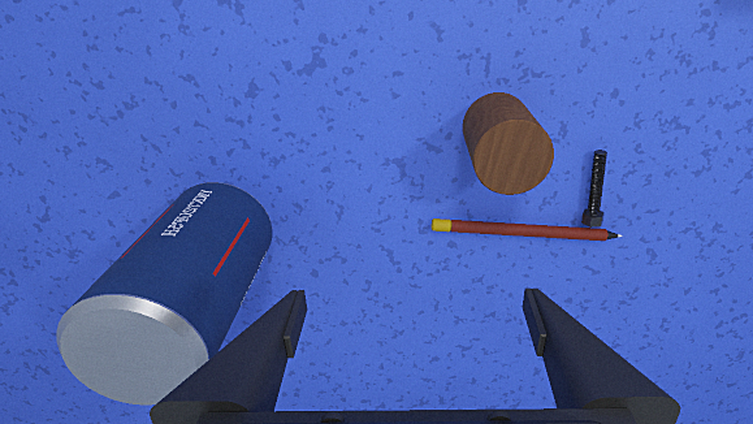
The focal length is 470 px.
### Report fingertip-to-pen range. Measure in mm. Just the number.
182

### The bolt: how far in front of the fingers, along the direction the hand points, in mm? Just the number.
151

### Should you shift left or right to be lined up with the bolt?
right

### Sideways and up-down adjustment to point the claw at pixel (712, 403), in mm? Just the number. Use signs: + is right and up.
(257, -251)

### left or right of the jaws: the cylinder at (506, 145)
right

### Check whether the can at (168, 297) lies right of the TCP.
Nope

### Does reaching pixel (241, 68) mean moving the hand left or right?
left

